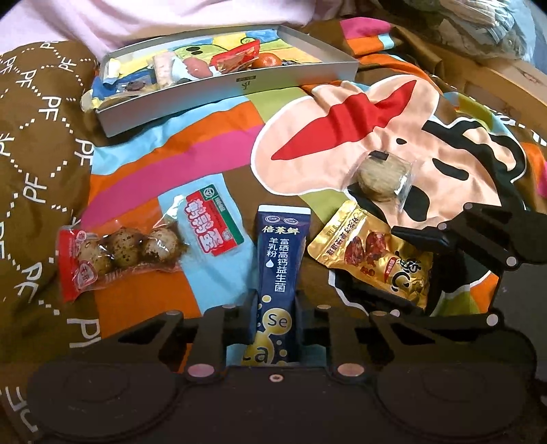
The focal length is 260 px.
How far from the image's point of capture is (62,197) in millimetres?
168

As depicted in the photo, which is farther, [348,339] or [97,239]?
[97,239]

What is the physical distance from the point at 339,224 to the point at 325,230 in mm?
13

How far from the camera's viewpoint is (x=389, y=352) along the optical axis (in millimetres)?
67

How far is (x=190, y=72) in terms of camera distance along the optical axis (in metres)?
0.23

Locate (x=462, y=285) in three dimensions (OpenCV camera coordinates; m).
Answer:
(0.140, 0.037, 0.153)

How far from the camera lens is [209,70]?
0.25m

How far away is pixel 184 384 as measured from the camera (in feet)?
0.17

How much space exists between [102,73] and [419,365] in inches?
17.34

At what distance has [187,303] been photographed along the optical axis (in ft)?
0.52

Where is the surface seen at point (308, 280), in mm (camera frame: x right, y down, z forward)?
(23, 31, 177)

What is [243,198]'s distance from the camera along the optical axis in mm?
219

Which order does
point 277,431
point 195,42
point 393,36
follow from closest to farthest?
point 277,431 < point 393,36 < point 195,42

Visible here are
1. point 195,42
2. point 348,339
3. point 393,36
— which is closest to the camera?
point 348,339

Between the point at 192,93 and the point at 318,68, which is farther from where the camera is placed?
the point at 318,68

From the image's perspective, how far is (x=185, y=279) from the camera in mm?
170

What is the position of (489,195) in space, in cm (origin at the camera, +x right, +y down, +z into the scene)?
(22.9, -4.3, 20.1)

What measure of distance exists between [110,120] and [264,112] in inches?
6.52

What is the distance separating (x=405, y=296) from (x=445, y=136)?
22.1cm

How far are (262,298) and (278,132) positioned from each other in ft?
0.60

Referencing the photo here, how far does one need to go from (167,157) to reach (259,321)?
0.17 metres

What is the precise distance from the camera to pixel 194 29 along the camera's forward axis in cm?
33.1

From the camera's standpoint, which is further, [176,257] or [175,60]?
[175,60]
